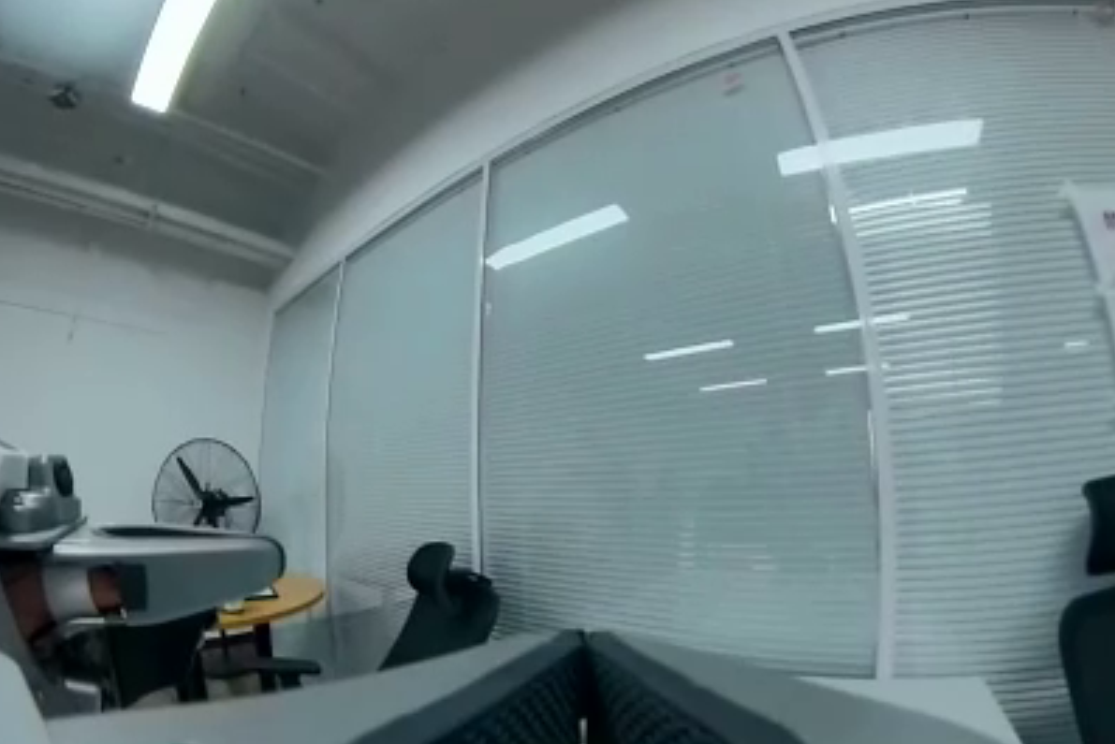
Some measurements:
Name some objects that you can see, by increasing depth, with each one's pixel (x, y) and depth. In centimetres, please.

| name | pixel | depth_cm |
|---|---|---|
| fluorescent ceiling light | [902, 141] | 75.4 |
| black mesh office chair | [453, 610] | 98.5 |
| fluorescent ceiling light | [599, 220] | 117.1 |
| round wooden table | [293, 593] | 140.2 |

